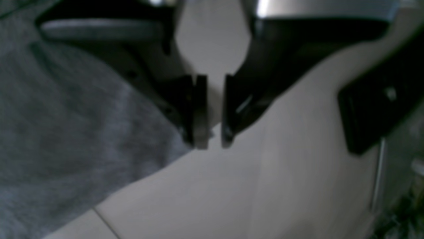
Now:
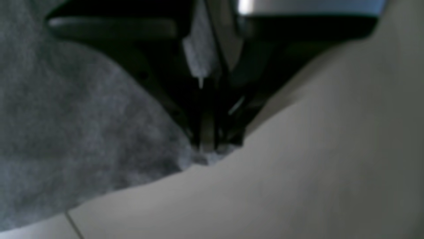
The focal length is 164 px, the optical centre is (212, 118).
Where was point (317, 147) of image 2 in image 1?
[254, 130]
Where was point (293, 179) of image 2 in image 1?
[244, 153]
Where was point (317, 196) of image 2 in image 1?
[261, 161]
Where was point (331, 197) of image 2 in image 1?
[269, 159]
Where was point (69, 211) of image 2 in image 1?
[96, 207]
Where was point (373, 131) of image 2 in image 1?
[285, 115]
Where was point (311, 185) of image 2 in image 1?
[255, 154]
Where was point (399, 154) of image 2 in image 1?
[307, 126]
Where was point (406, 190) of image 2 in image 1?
[322, 149]
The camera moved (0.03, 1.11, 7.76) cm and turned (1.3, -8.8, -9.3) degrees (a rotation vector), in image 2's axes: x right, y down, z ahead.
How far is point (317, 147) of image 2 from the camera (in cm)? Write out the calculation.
In image 1: (254, 130)
Lens distortion: too large to triangulate
Estimated depth ≈ 16.3 cm
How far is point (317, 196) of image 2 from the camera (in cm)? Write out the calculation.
In image 1: (261, 161)
Lens distortion: too large to triangulate
Estimated depth ≈ 17.7 cm
